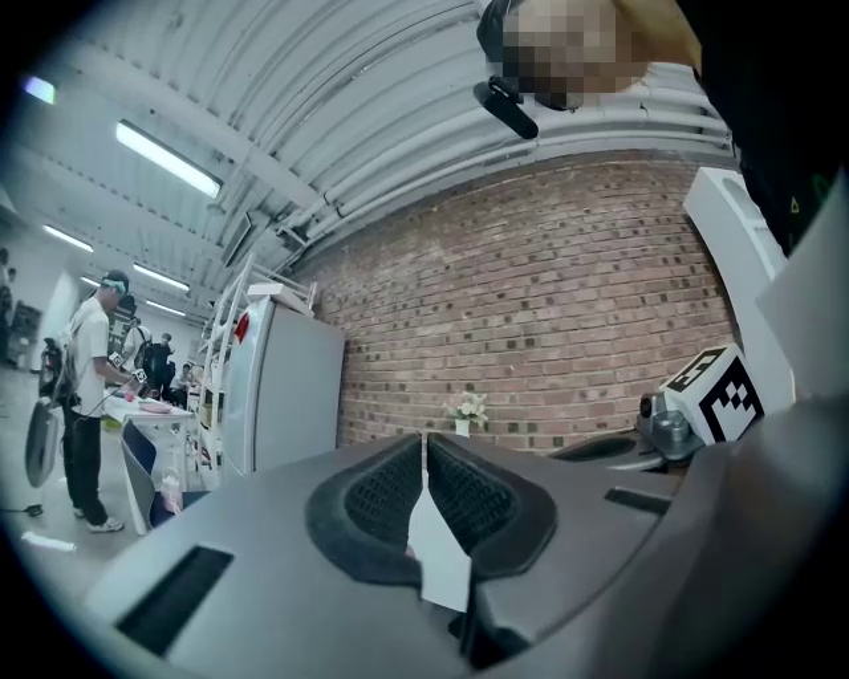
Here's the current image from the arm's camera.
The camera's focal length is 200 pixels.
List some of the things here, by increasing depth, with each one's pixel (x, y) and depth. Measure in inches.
white flower vase: [462, 426], 30.4 in
white refrigerator: [283, 379], 34.5 in

